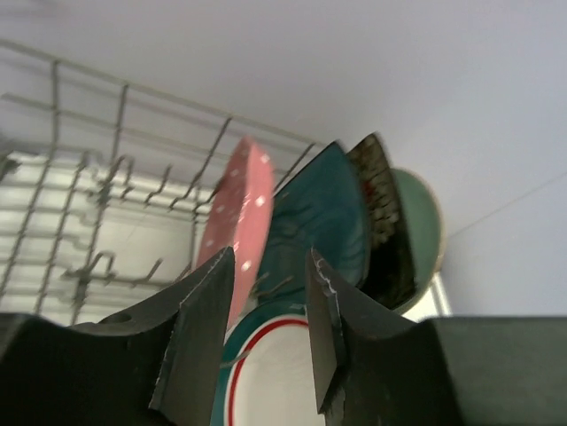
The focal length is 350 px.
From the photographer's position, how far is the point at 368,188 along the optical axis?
0.378 meters

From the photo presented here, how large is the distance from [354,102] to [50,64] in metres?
0.311

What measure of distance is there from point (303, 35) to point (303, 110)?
92mm

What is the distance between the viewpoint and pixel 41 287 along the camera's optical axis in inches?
13.59

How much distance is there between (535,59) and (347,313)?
0.427m

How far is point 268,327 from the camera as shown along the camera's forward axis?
0.345 m

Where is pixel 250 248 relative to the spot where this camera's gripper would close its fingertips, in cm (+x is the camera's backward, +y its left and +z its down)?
(-9.6, 1.7, 0.4)

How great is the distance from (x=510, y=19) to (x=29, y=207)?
1.728 ft

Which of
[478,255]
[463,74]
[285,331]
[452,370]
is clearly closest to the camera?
[452,370]

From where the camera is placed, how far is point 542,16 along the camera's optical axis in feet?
1.065

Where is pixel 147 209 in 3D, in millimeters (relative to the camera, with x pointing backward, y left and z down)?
(-439, 173, -11)

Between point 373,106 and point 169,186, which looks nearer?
point 373,106

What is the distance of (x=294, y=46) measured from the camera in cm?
33.0

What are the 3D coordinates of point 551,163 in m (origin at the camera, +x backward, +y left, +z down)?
(-0.530, -0.413, -0.084)

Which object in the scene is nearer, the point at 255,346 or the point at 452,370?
the point at 452,370

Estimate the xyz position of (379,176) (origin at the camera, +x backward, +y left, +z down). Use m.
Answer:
(-0.361, -0.100, -0.044)

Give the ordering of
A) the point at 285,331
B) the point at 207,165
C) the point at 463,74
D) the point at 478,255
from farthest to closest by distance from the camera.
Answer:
the point at 478,255 > the point at 207,165 > the point at 463,74 > the point at 285,331

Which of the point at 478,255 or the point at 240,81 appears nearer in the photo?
the point at 240,81

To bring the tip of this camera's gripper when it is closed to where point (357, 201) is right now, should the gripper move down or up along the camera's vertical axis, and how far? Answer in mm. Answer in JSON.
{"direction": "up", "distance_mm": 32}

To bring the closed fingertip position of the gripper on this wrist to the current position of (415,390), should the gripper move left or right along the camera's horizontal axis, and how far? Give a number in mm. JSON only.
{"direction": "right", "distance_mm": 20}

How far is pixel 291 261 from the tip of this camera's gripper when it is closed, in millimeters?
235

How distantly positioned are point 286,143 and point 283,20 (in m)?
0.159

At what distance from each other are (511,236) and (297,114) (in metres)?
0.466

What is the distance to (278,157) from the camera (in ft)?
1.521

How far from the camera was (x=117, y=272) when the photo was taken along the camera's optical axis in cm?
38.3

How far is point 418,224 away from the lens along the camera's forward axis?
1.166 feet

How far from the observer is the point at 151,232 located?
43.0cm
